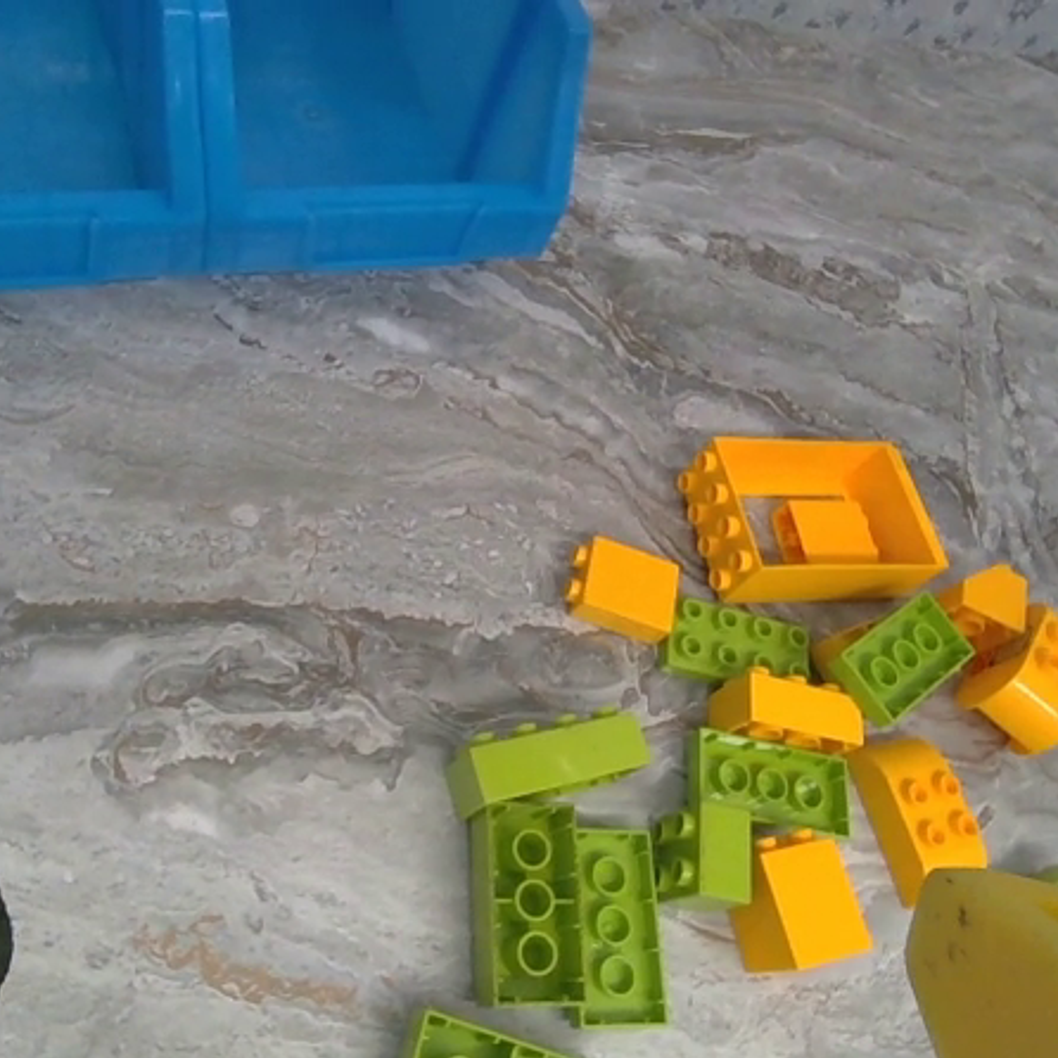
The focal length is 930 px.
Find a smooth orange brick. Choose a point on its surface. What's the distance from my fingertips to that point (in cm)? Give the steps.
Where the fingertips would meet: pixel (447, 920), depth ≈ 9.3 cm
Smooth orange brick: pixel (625, 591), depth ≈ 36.8 cm
Forward = object depth − fingertip depth = 36.8 − 9.3 = 27.5 cm
Right of the fingertips ≈ 7.4 cm
Down from the fingertips ≈ -2.7 cm
Distance = √(forward² + right² + down²) = √(27.5² + 7.4² + (-2.7)²) = 28.6 cm
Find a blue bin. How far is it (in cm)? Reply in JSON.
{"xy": [67, 164], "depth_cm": 40.0}
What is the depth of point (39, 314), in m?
0.370
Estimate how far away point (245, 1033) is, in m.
0.283
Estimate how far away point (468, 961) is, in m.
0.308
